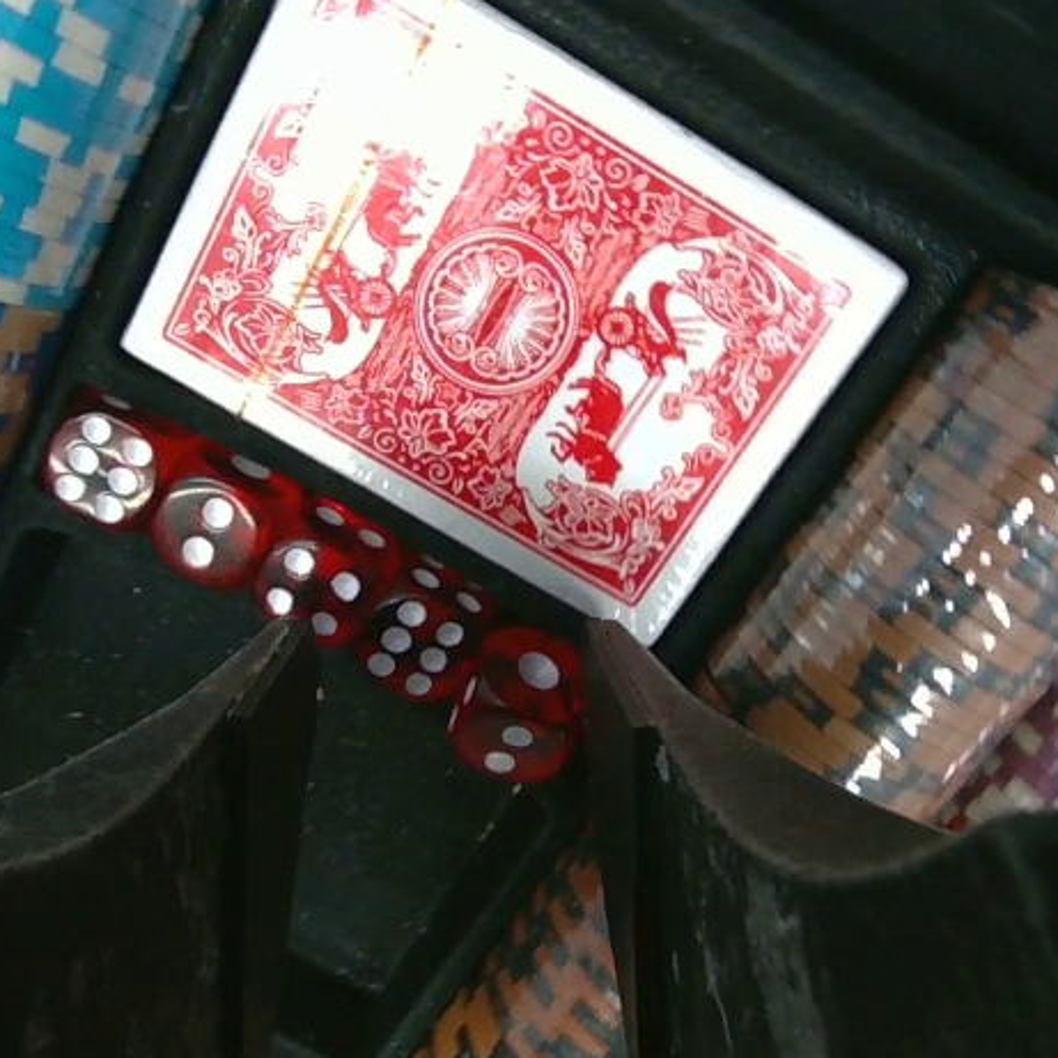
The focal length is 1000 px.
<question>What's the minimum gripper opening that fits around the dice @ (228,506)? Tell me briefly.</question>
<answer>The dice @ (228,506): about 17mm.</answer>
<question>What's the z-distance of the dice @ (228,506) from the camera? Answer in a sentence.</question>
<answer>The dice @ (228,506) sits about 147mm away.</answer>
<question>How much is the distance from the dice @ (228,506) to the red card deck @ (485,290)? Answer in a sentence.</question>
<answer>I'd say 49mm.</answer>
